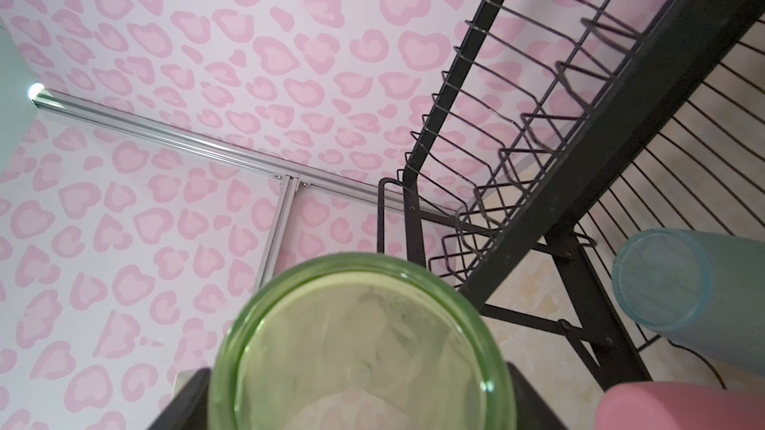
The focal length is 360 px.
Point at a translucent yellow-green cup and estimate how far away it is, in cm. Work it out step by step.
Position in the image: (361, 361)
Edge pixels: (210, 378), (509, 378)
Size in pixels = 509 − 210 = 299 px
Real size ≈ 6.2 cm
Distance from the camera = focal length × real size / size in pixels = 360 × 6.2 / 299 = 7.5 cm
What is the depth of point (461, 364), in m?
0.078
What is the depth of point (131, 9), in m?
0.560
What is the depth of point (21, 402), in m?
0.601
